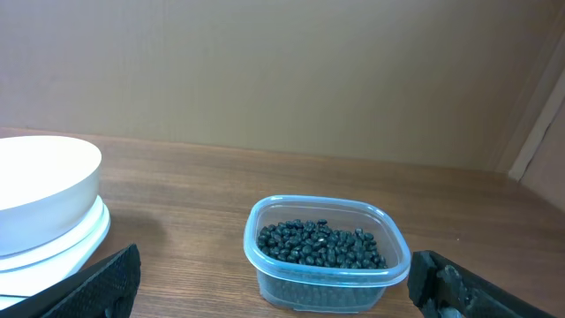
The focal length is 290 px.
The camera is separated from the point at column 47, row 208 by 255mm.
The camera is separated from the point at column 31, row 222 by 250mm.
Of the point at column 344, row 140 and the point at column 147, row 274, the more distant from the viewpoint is the point at column 344, row 140.
